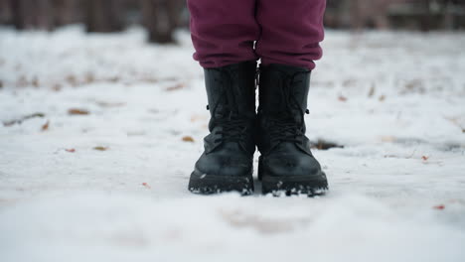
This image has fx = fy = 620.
(1) Would you mind estimating how wide the boot shaft at (282,109) is? Roughly is fine.
Solution: roughly 3 inches
(2) What distance is the boot sole at (291,184) from the camera at? Roughly is fine.
Solution: roughly 39 inches
